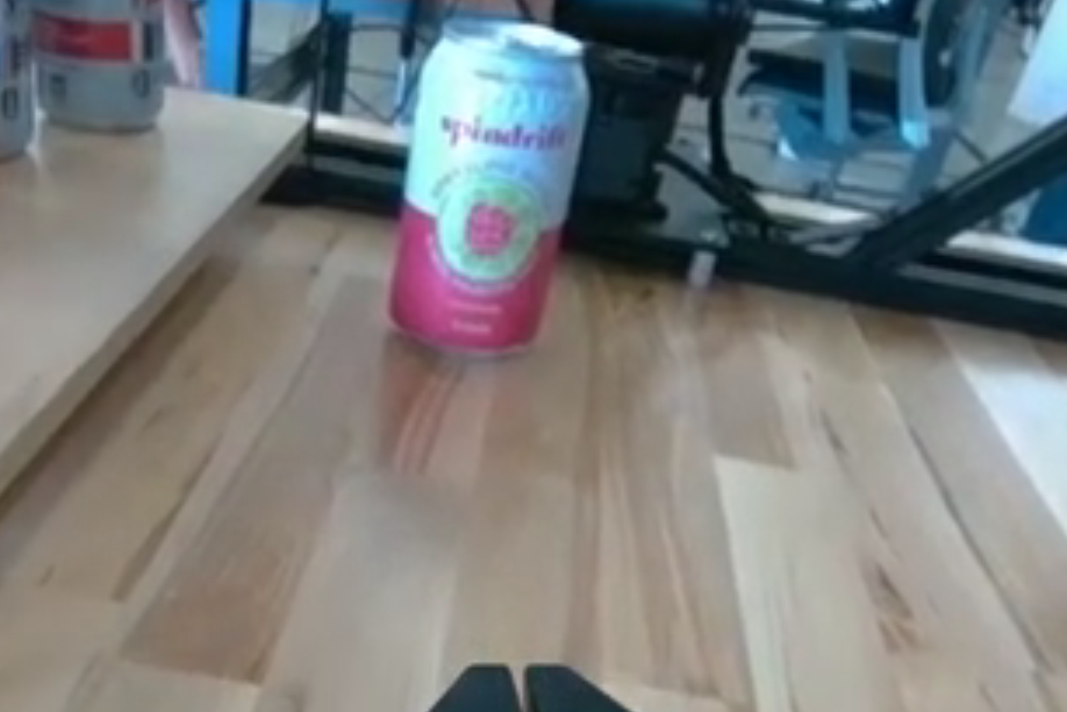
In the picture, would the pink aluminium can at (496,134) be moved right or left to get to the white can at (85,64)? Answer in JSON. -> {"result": "left"}
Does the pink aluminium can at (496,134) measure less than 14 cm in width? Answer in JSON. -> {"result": true}
